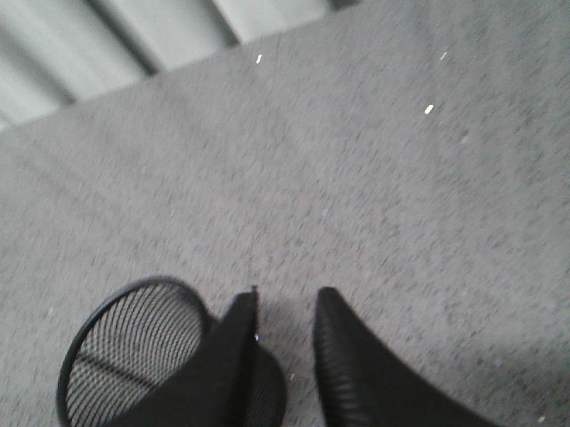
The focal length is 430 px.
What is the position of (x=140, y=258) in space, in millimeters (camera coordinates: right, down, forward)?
(-137, 50, 405)

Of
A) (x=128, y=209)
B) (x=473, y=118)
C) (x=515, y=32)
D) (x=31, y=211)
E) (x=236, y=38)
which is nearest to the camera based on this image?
(x=473, y=118)

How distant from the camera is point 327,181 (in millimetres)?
364

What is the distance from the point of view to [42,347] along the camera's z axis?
1.274 ft

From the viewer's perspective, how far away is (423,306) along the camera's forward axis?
0.27 metres

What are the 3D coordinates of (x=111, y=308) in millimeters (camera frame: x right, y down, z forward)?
(-100, 59, 249)

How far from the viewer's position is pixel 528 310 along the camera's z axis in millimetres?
243

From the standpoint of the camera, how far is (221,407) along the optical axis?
0.245 ft

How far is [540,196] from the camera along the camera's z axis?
280mm

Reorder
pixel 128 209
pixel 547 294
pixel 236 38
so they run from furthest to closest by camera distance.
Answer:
pixel 236 38
pixel 128 209
pixel 547 294

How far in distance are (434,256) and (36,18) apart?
57.8cm

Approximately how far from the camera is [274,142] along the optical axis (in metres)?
0.42

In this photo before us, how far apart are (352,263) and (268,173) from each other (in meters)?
0.13

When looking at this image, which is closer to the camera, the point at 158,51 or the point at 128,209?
the point at 128,209

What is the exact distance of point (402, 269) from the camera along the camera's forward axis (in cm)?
29.0

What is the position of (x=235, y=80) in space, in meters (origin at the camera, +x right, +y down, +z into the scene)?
(-0.064, -0.149, 0.526)

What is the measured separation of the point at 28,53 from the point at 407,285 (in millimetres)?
660

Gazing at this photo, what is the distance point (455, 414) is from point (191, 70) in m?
0.59

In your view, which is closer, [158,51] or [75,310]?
[75,310]

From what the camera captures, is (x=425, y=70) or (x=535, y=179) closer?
(x=535, y=179)

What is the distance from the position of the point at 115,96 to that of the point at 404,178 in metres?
0.48

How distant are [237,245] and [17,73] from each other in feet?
1.70

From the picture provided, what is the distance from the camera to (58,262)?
45.2 cm
